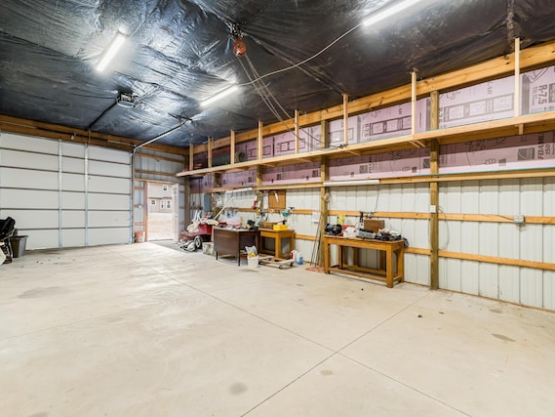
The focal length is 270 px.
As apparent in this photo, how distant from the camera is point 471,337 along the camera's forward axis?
8.26ft

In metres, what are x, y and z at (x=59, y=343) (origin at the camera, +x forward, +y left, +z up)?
(2.41, 1.93, -1.19)

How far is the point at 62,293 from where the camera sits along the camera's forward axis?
379 cm

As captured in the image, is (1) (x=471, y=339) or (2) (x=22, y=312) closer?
(1) (x=471, y=339)

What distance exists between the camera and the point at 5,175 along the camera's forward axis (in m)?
6.84

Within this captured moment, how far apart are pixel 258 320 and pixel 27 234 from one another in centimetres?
765

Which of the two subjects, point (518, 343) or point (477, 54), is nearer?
point (518, 343)

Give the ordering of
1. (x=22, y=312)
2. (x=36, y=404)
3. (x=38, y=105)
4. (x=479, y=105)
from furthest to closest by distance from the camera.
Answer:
(x=38, y=105), (x=479, y=105), (x=22, y=312), (x=36, y=404)

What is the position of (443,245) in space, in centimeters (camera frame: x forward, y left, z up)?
(409, -257, -57)

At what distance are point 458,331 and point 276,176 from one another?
194 inches

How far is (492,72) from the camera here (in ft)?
11.7

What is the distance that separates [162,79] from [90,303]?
356cm

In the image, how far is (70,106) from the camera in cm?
597

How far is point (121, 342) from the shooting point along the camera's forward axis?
7.98 ft

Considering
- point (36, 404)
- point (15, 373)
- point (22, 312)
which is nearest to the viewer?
point (36, 404)

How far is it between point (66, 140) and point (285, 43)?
24.4 feet

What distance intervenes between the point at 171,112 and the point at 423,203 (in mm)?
5543

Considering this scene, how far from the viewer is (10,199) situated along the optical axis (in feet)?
22.6

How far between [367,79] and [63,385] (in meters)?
4.96

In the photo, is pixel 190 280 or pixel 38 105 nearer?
pixel 190 280

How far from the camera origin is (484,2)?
262 centimetres

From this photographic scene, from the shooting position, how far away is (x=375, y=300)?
140 inches

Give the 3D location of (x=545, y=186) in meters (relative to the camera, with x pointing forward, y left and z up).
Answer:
(3.30, -3.38, 0.28)
